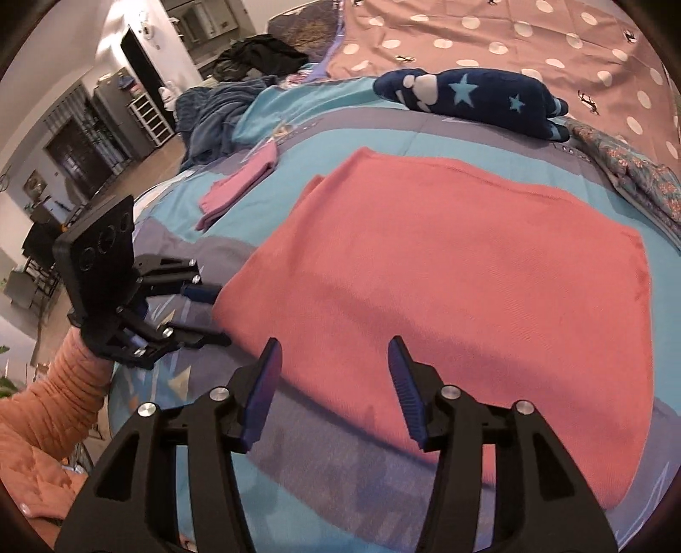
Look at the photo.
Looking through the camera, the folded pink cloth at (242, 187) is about 16.4 inches away.
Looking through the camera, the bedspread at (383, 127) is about 14.2 inches away.
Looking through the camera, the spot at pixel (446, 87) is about 12.6 inches away.
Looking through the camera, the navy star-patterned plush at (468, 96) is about 11.8 inches away.
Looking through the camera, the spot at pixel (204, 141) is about 29.1 inches away.
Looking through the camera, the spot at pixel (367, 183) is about 10.9 inches away.
